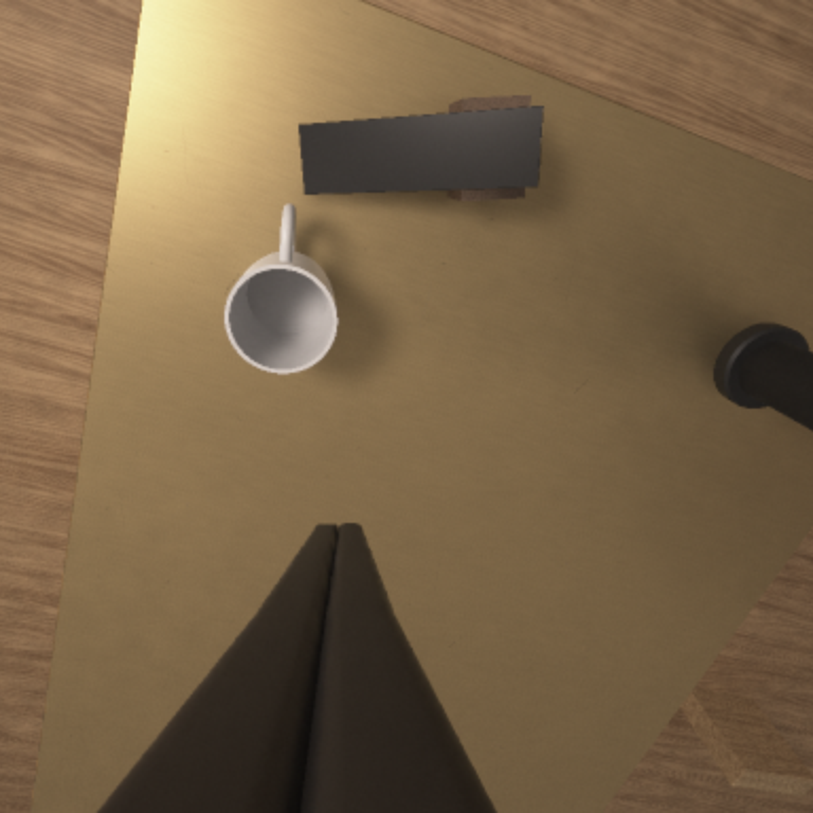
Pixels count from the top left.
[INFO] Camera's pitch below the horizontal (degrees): 65
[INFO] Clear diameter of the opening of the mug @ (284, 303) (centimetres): 8.2
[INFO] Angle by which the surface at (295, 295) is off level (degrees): 0
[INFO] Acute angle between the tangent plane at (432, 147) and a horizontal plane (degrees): 24
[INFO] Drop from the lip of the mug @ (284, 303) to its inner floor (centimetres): 9.0
